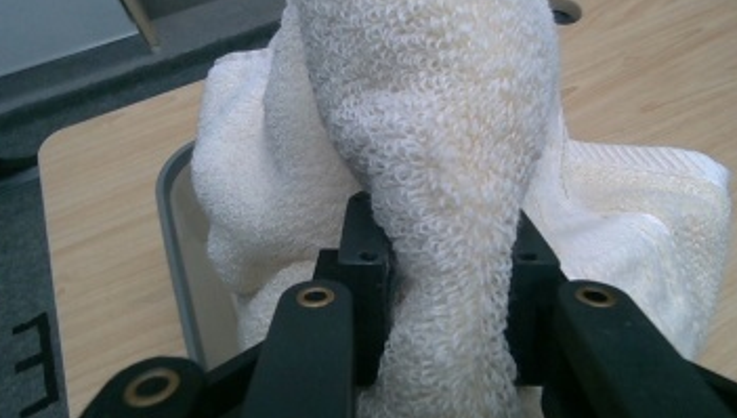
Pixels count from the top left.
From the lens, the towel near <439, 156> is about 81mm away.
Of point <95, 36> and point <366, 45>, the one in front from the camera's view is point <366, 45>.
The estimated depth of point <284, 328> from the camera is 66mm.
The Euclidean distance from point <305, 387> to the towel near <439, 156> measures 45mm.
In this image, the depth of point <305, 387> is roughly 56mm.
